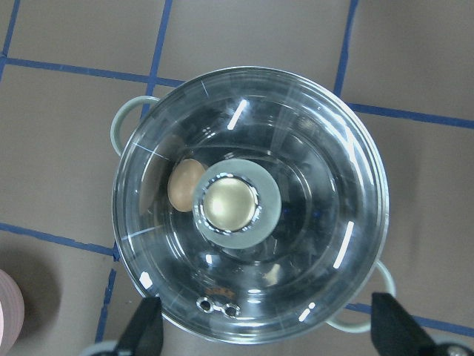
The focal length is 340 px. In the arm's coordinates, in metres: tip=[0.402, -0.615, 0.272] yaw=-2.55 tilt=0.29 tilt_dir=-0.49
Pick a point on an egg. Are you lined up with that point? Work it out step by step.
Egg: pixel (188, 172)
Where the gripper would land: (279, 259)
Error right in the image ≈ -0.094 m
Error up in the image ≈ 0.095 m
Image right, in the arm's axes = (cos(yaw), sin(yaw)) = (cos(-2.55), sin(-2.55)) = (-0.830, -0.558)
Image up, in the arm's axes = (-sin(yaw), cos(yaw)) = (0.558, -0.830)
Move = error right × image right + error up × image up = -0.094 × (-0.830, -0.558) + 0.095 × (0.558, -0.830) = (0.131, -0.026) m
Target = tip + move = (0.402, -0.615) + (0.131, -0.026) = (0.533, -0.641) m
Length of the move = √(0.131² + (-0.026)²) = 0.134 m
Lined up (within 0.02 m)? 0.134 ≥ 0.02, so no
